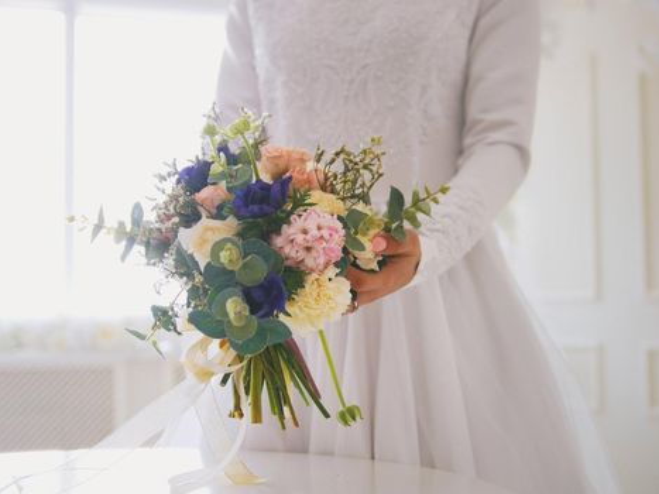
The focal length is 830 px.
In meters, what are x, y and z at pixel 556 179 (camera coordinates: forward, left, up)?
(3.54, -0.96, 0.28)

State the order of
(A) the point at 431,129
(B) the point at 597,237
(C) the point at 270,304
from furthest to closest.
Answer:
1. (B) the point at 597,237
2. (A) the point at 431,129
3. (C) the point at 270,304

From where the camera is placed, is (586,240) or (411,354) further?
(586,240)

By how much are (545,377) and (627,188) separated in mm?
2330

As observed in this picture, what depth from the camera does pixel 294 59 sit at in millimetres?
1324

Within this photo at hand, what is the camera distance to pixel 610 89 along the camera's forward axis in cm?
334

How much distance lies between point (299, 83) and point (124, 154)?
2429 millimetres

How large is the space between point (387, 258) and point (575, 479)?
41cm

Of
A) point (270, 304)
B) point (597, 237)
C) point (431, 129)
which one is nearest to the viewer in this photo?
point (270, 304)

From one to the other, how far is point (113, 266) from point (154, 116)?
68 centimetres

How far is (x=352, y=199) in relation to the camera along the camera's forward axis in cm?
86

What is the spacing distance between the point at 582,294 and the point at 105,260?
2.00m

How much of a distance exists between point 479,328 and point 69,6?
2879 mm

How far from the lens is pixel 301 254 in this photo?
76cm

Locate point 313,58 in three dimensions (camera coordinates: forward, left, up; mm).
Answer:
(1315, 25, 299)

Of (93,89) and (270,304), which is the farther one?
(93,89)

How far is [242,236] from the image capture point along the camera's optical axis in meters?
0.78

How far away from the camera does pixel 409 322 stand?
1183 millimetres

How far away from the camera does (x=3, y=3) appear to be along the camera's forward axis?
135 inches

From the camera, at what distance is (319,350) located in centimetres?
117

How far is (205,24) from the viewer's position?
147 inches

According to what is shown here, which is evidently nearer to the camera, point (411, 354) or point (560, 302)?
point (411, 354)

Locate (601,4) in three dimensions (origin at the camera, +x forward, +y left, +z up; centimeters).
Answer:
(340, -110, 98)
